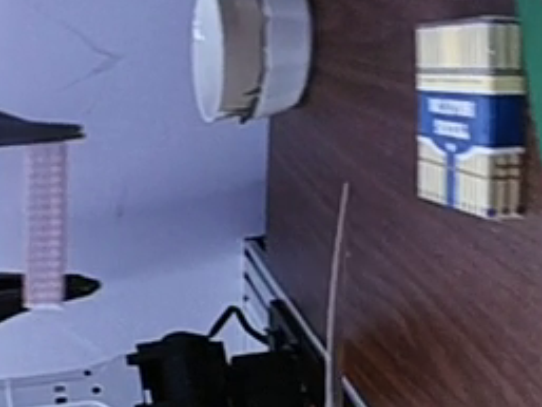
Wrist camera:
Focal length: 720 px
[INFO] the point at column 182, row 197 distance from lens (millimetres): 765
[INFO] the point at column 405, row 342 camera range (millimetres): 443
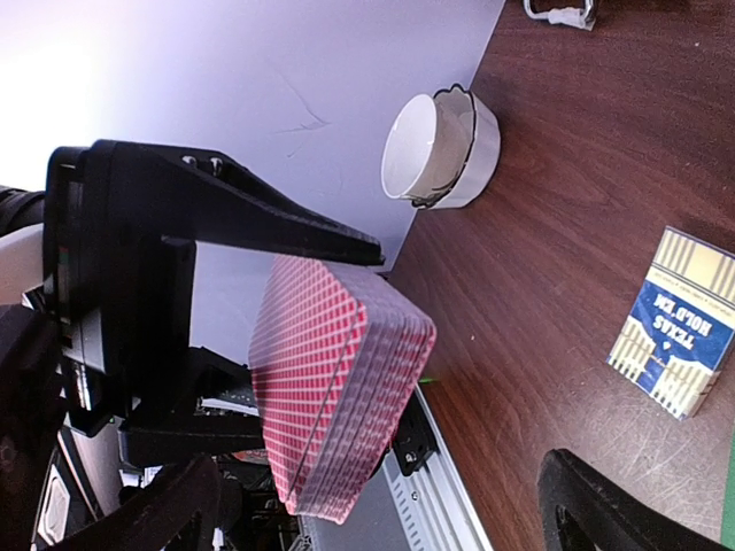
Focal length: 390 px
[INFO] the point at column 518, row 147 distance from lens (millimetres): 341
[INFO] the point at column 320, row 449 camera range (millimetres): 83
